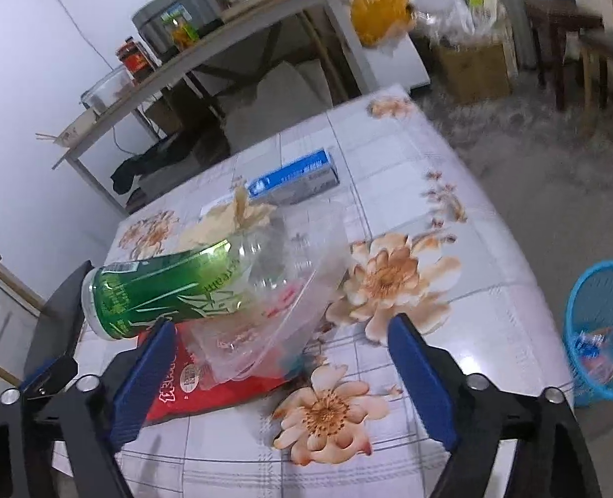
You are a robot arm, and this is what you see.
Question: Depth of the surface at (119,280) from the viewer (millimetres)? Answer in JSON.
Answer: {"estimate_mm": 221}

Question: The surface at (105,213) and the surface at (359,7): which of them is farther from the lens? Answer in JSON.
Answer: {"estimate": "surface at (105,213)"}

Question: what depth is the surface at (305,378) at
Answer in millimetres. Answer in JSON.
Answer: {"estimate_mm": 237}

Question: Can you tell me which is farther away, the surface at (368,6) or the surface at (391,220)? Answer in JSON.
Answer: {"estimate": "surface at (368,6)"}

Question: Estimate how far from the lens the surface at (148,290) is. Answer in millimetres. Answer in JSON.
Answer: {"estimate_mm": 222}

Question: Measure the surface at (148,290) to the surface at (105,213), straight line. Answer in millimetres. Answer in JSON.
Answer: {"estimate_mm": 1815}

